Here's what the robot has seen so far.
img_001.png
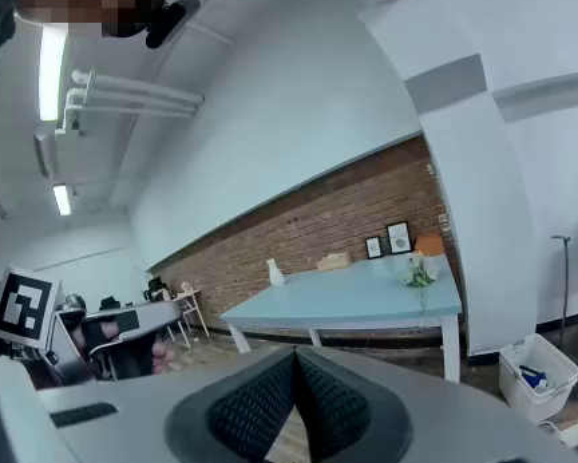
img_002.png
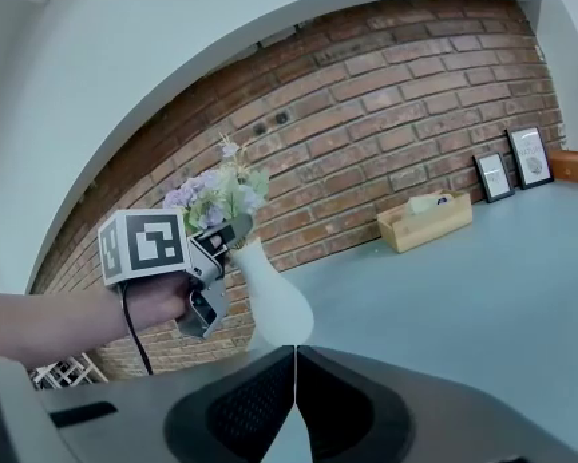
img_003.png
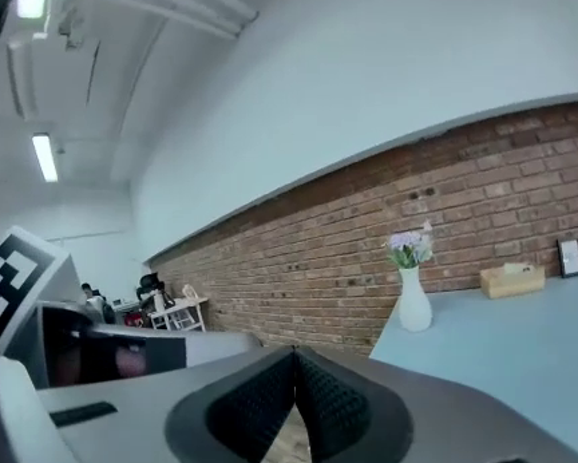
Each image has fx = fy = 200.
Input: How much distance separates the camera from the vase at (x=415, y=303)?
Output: about 0.53 metres
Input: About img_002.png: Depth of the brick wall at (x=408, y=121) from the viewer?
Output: about 0.49 metres
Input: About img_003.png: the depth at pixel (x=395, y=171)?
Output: about 0.84 metres
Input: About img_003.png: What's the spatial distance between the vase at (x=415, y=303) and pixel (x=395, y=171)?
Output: about 0.59 metres
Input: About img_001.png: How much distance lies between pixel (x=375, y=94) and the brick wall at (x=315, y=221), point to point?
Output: about 0.99 metres
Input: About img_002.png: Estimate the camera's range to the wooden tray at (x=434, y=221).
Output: about 0.43 metres
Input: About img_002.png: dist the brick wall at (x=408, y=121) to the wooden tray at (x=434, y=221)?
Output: about 0.30 metres
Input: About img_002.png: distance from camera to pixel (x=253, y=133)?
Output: about 0.57 metres
